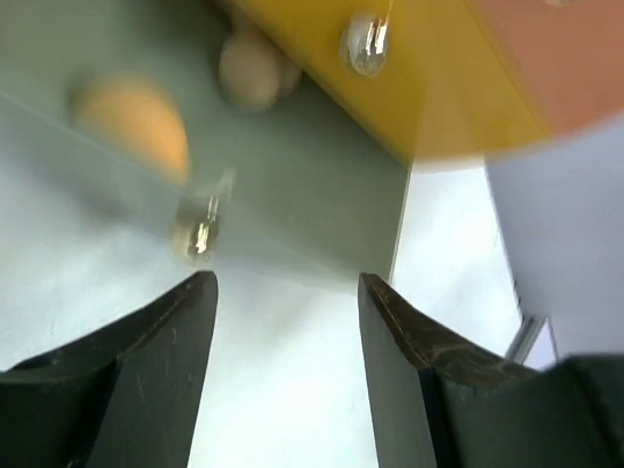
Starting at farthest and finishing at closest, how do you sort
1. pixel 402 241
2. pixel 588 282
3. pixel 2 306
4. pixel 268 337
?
pixel 588 282
pixel 402 241
pixel 268 337
pixel 2 306

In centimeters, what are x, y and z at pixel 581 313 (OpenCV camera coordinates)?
(40.7, 12.0, 69.1)

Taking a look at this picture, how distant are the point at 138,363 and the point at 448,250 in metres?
0.445

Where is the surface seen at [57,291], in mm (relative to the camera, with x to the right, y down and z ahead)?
(-122, 27, 214)

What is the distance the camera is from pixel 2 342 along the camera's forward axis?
0.197 meters

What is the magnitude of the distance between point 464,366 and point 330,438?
0.314 metres

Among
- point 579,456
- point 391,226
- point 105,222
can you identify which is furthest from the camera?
point 391,226

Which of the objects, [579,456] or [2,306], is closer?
[579,456]

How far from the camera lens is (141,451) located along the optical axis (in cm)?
8.5

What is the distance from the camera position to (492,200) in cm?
57.4

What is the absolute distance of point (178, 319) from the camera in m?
0.108

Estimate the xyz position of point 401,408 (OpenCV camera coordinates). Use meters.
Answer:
(0.017, 0.033, 0.087)

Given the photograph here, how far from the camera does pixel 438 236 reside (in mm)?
473

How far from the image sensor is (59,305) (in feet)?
0.702

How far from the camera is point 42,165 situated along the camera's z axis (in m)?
0.208

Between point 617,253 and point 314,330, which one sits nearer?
point 314,330

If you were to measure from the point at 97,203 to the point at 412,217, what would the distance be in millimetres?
295

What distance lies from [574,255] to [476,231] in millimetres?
216

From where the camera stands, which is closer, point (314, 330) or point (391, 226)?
point (391, 226)

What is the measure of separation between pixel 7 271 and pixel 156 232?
7.4 centimetres

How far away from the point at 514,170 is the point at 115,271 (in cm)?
57.4

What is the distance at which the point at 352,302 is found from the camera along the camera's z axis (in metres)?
0.374

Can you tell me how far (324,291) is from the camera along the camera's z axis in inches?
13.75
